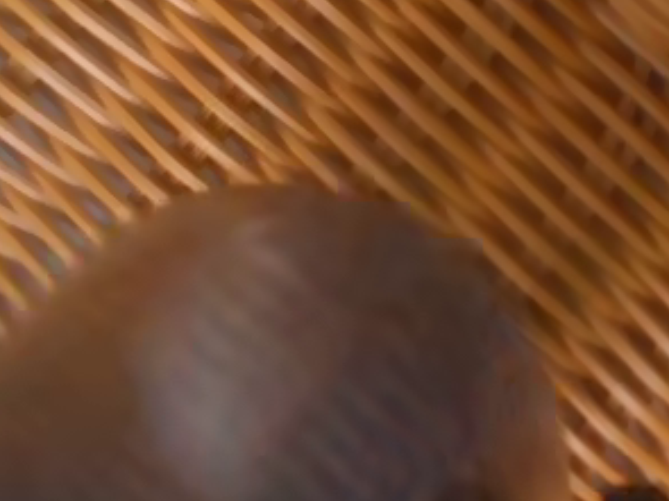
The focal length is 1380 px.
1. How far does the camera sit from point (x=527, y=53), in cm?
Around 22 cm
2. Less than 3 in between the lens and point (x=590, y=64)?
No
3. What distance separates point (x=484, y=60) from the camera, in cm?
Around 22 cm
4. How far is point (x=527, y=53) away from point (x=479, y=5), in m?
Around 0.01 m
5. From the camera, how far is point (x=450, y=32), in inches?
Around 9 in
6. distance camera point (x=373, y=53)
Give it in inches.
Around 9 in
